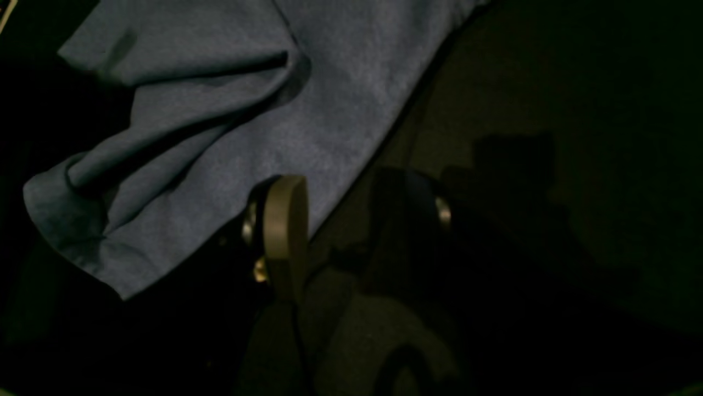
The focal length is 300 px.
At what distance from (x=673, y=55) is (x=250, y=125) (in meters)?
0.28

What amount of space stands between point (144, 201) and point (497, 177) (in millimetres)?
255

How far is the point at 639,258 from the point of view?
0.541ft

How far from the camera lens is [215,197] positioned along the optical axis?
0.23 m

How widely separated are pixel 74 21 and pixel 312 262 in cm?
37.7

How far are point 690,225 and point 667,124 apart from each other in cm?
6.1

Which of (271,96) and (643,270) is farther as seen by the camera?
(271,96)

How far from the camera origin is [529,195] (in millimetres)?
185

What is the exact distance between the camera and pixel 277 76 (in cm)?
22.2

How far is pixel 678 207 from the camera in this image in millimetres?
166

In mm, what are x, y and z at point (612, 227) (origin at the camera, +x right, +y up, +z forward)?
(149, -17, 171)

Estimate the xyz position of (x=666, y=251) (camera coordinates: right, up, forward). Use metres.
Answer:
(0.173, -0.029, 0.163)

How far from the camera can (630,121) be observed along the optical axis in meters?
0.18

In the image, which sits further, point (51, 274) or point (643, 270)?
point (51, 274)

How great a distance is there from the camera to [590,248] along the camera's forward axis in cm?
17.1

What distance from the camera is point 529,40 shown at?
0.675 ft

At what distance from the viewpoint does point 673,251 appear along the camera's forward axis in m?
0.16

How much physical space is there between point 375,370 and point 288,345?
0.193 ft

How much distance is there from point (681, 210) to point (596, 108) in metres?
0.07

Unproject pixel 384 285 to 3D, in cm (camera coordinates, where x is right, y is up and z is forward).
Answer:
(2.0, -5.6, 19.4)
